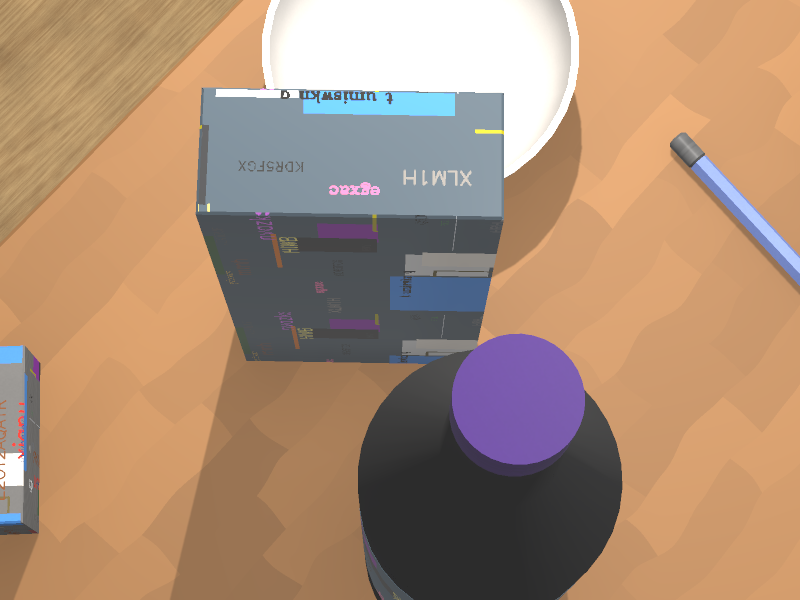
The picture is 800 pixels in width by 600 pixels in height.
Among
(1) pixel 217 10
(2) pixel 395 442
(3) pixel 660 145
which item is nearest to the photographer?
(2) pixel 395 442

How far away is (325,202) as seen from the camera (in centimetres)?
52.4

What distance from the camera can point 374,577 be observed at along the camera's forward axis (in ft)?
2.02

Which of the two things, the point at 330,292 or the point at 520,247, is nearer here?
the point at 330,292

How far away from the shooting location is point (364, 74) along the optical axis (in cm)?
73.9

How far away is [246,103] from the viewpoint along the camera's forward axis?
0.53 meters

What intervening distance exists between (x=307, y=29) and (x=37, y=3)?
1.07 m

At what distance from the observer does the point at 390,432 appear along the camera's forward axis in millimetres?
500

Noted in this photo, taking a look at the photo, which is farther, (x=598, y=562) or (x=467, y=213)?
(x=598, y=562)

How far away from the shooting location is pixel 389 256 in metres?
0.56

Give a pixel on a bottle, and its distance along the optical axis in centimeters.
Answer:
(487,477), 42.7 centimeters

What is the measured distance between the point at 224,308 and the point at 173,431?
53mm

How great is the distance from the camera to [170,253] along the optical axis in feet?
2.38

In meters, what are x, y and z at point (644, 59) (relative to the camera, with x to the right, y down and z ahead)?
(0.102, -0.100, 0.746)

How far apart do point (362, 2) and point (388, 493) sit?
0.999ft

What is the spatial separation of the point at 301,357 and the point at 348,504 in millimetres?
60

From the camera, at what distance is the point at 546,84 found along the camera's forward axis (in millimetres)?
722

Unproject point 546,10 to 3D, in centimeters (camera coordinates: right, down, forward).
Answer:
(5.9, -11.7, 72.3)
